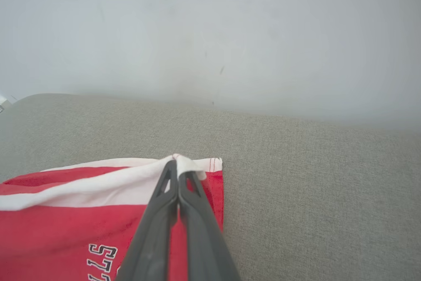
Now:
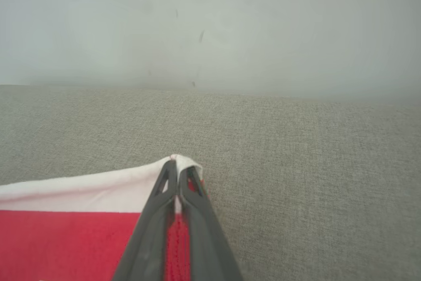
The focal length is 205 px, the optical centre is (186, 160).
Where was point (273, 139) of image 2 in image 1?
[267, 141]
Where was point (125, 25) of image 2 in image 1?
[166, 58]
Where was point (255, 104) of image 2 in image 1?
[258, 119]
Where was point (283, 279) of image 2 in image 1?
[266, 208]
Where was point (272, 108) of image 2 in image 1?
[268, 122]
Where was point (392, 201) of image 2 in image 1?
[330, 175]
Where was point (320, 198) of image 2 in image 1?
[290, 172]
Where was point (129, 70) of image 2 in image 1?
[163, 89]
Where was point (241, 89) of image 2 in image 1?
[249, 109]
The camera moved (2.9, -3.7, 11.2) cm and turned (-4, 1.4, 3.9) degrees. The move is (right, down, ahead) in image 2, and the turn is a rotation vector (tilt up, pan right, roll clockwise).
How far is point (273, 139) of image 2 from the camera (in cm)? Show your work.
Match in image 1: (267, 141)
Lens distortion: small
Corrected for the turn = (267, 141) rotated by (4, -1.4, -3.9) degrees = (260, 121)
Disparity in y = 121 - 139 = -18 px
Pixels from centre = 121 - 160 = -39 px
Depth = (focal length * move down - pixels from centre * move ahead) / disparity = (205 * (-3.7) - (-39) * 11.2) / (-18) = (-758.5 - (-436.8)) / (-18) = -321.7 / (-18) = 17.9 cm
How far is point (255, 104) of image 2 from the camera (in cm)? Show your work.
Match in image 1: (258, 119)
Lens distortion: small
Corrected for the turn = (258, 119) rotated by (4, -1.4, -3.9) degrees = (250, 100)
Disparity in x = 250 - 255 = -5 px, too small to triangulate
Depth by eye: about 21.8 cm
